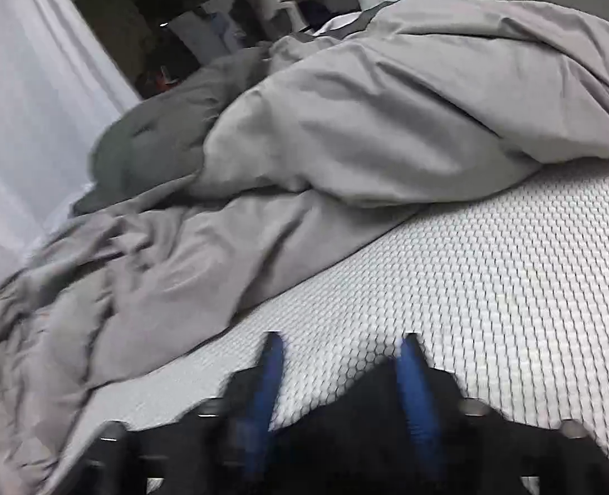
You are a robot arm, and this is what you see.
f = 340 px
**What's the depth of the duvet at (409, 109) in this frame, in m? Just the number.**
0.297

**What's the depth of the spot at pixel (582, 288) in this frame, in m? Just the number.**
0.198

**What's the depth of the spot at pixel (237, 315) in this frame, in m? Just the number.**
0.423

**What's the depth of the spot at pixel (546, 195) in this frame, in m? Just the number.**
0.280

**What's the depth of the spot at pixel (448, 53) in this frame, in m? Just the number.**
0.271

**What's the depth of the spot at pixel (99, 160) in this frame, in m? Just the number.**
0.549

